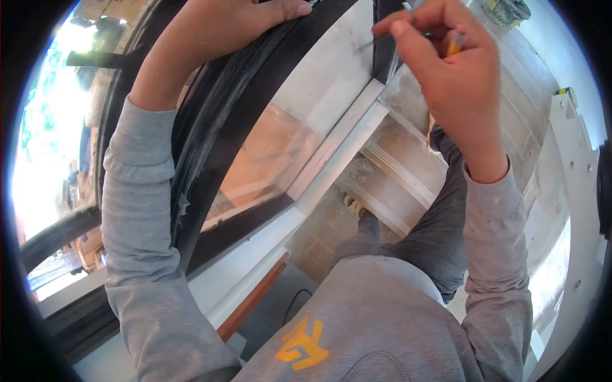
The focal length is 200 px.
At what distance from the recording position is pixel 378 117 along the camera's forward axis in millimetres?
855

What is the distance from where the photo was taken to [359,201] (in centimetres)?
122.8

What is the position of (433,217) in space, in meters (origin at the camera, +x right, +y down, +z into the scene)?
(0.278, 0.064, 0.392)

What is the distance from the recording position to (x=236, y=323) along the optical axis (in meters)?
0.849

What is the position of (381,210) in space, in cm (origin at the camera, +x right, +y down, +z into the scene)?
(41.8, 13.0, 116.4)

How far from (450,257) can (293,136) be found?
88.4 cm

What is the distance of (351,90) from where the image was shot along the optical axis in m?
0.780

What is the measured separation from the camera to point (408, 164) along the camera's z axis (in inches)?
38.95

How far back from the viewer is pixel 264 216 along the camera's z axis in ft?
2.958

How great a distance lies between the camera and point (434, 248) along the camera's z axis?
0.367 m

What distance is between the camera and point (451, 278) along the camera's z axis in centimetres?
33.3

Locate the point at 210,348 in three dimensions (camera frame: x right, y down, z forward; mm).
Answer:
(-123, 189, 149)

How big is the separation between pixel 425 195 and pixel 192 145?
3.626 feet

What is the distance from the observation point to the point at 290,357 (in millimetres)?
152

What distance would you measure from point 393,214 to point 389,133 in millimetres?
502
